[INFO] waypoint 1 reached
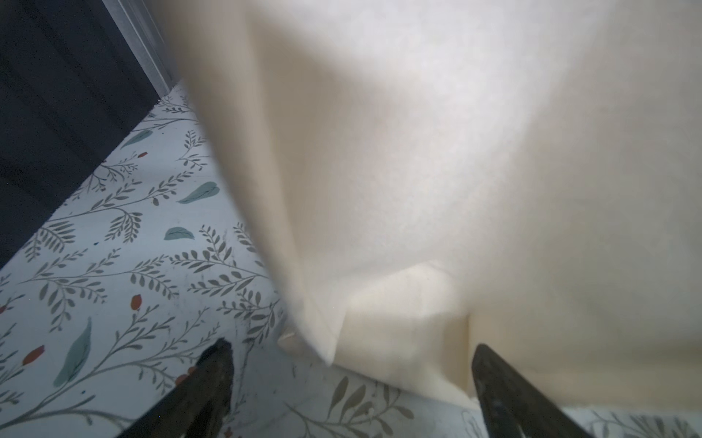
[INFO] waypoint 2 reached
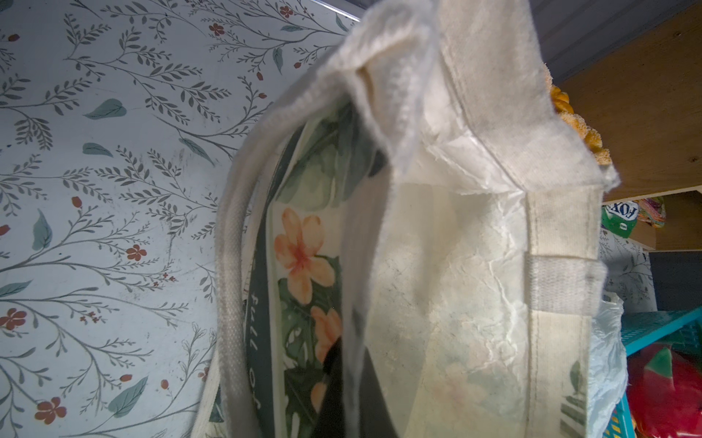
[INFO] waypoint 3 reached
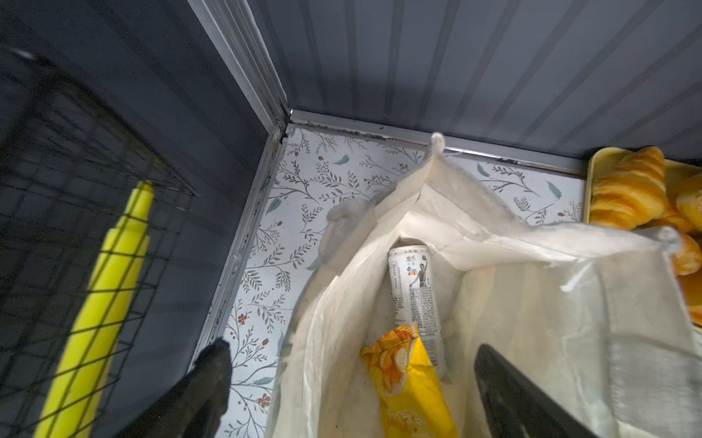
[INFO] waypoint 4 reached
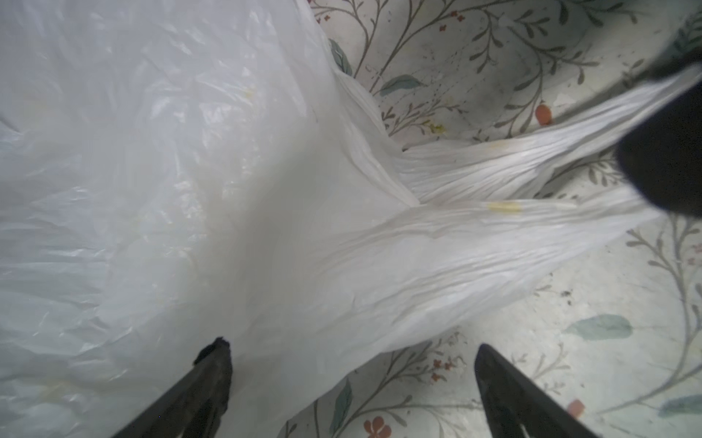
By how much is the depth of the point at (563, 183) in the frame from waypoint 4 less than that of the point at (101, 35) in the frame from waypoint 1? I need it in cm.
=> 16.3 cm
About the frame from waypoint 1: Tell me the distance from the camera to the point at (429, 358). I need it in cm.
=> approximately 12.5 cm
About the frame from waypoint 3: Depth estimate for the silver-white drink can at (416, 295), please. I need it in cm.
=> approximately 29.9 cm
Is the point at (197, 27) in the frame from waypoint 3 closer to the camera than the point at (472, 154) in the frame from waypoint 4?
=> no
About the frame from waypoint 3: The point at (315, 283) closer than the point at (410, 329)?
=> yes
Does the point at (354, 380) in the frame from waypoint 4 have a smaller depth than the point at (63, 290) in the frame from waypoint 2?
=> yes
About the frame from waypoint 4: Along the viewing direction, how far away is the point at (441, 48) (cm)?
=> approximately 14.5 cm
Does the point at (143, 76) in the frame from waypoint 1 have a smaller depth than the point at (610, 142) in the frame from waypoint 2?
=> yes
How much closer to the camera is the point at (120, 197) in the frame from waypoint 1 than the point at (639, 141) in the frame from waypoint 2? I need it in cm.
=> 16.8 cm
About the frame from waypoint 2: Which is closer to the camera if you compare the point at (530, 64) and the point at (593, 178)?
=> the point at (530, 64)
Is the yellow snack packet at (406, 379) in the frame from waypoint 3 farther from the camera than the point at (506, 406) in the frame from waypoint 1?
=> yes
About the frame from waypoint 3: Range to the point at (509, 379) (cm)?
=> approximately 7.4 cm
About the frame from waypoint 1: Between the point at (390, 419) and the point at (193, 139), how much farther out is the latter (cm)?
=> approximately 13.1 cm
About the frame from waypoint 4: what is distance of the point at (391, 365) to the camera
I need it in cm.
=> approximately 13.2 cm
